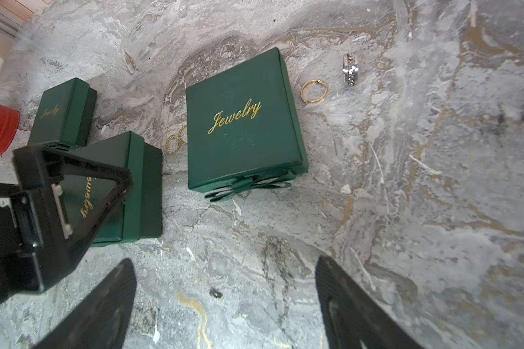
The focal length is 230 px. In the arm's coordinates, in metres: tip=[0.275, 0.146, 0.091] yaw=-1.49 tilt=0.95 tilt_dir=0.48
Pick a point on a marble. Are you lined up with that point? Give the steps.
Marble: pixel (432, 196)
Going straight down, the gripper lands at: (285, 258)
Gap right in the picture ~ 0.090 m
Gap up in the picture ~ 0.034 m
Picture right, in the arm's axes = (cos(yaw), sin(yaw)) = (cos(-1.49), sin(-1.49)) = (0.081, -0.997)
Picture up, in the arm's axes = (-sin(yaw), cos(yaw)) = (0.997, 0.081)
Move = gap right * picture right + gap up * picture up = 0.090 * (0.081, -0.997) + 0.034 * (0.997, 0.081) = (0.041, -0.087) m
Target = tip + move = (0.275, 0.146) + (0.041, -0.087) = (0.316, 0.059) m
Distance to move = sqrt(0.041**2 + (-0.087)**2) = 0.096 m
Lined up (within 0.02 m)? 0.096 >= 0.02, so no
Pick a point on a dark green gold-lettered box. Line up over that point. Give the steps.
Dark green gold-lettered box: pixel (245, 149)
Going straight down, the gripper lands at: (285, 258)
Gap right in the picture ~ -0.013 m
Gap up in the picture ~ 0.066 m
Picture right, in the arm's axes = (cos(yaw), sin(yaw)) = (cos(-1.49), sin(-1.49)) = (0.081, -0.997)
Picture up, in the arm's axes = (-sin(yaw), cos(yaw)) = (0.997, 0.081)
Move = gap right * picture right + gap up * picture up = -0.013 * (0.081, -0.997) + 0.066 * (0.997, 0.081) = (0.065, 0.018) m
Target = tip + move = (0.275, 0.146) + (0.065, 0.018) = (0.340, 0.164) m
Distance to move = sqrt(0.065**2 + 0.018**2) = 0.067 m
Lined up already (within 0.02 m)? 0.067 >= 0.02, so no
